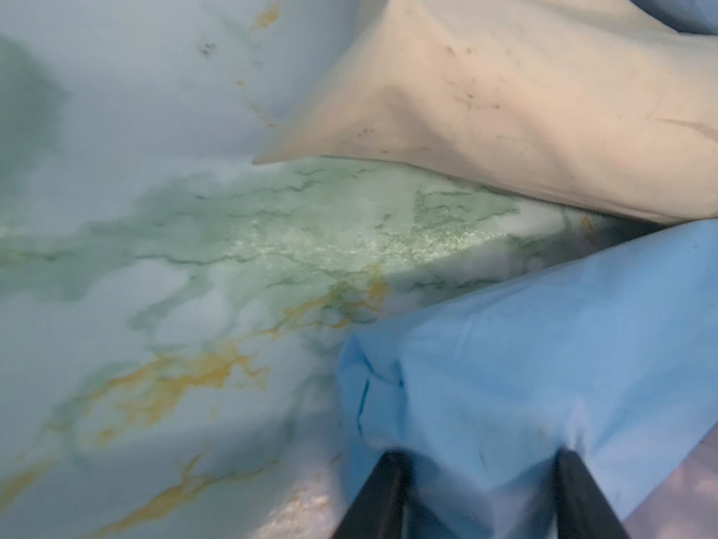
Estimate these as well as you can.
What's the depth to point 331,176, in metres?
0.111 metres or so.

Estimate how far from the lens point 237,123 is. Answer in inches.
It's 4.1 inches away.

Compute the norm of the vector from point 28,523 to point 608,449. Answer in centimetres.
About 11.3 centimetres apart.

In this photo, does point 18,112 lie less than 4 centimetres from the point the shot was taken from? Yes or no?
no

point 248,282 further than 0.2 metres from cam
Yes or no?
no

